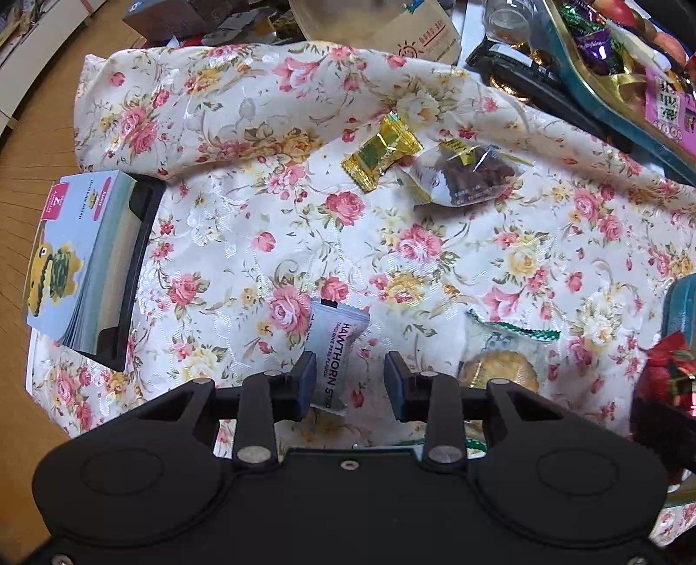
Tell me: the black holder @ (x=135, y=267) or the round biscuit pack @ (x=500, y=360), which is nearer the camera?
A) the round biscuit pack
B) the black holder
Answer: A
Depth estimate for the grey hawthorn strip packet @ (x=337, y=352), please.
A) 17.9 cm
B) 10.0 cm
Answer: A
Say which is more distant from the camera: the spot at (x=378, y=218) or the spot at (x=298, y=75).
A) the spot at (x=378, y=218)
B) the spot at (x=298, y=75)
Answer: A
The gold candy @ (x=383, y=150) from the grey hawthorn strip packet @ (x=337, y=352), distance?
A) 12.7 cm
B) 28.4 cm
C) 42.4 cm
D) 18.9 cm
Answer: A
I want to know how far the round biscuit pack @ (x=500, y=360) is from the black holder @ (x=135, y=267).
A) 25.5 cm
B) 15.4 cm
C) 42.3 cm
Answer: A
